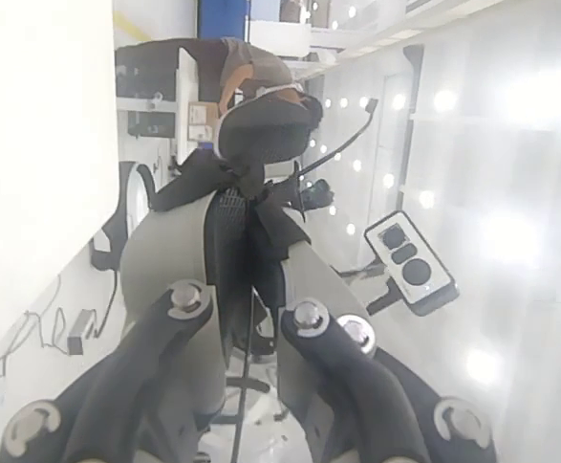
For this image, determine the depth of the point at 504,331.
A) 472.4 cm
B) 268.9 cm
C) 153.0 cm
A
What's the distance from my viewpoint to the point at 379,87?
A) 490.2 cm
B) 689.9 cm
B
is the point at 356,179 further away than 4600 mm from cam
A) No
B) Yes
B
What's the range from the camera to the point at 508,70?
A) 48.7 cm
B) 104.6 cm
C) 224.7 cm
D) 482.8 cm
D
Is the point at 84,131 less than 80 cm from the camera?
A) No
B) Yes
B
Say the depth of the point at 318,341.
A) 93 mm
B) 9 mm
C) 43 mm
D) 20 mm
A
